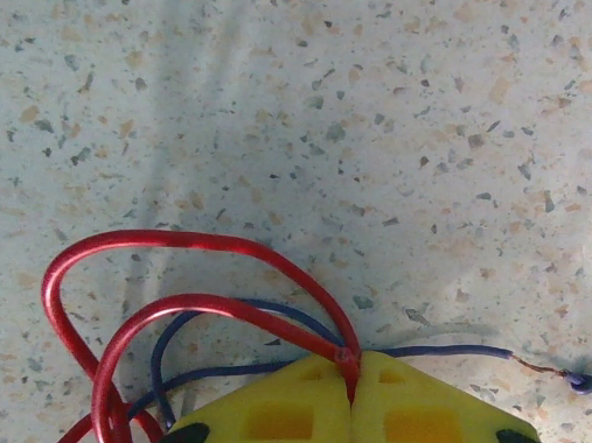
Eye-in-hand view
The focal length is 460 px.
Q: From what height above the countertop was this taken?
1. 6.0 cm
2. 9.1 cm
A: 2
